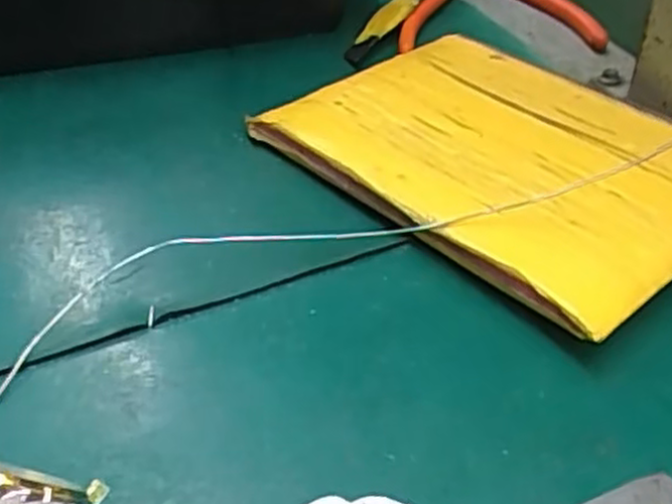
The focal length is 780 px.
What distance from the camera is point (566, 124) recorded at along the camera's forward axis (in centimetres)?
34.7

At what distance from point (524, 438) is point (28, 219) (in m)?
0.218

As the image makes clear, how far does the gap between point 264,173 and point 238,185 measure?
15 millimetres

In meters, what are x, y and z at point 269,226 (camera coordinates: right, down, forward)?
(-0.026, -0.010, 0.311)

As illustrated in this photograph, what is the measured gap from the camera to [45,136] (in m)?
0.376

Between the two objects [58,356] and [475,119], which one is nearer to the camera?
[58,356]

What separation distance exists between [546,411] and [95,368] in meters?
0.153

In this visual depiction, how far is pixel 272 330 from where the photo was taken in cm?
28.3

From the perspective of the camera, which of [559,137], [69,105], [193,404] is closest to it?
[193,404]

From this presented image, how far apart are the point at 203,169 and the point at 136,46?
119mm

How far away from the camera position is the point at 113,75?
1.377 ft

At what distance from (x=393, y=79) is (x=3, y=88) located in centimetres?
20.5

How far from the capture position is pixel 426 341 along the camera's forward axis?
279mm

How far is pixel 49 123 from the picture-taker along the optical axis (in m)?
0.384

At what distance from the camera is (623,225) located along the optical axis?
29.4cm

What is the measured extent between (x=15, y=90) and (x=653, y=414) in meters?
0.346

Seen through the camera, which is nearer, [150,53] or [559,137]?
[559,137]

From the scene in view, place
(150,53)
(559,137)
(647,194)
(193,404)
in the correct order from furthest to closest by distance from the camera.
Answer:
(150,53)
(559,137)
(647,194)
(193,404)

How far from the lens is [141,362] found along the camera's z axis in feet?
0.890

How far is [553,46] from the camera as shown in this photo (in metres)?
0.434

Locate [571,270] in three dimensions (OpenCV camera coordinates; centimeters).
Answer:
(8.4, 0.7, 27.7)

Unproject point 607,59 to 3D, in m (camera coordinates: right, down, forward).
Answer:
(0.150, -0.106, 0.427)

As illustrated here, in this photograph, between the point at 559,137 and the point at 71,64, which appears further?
the point at 71,64
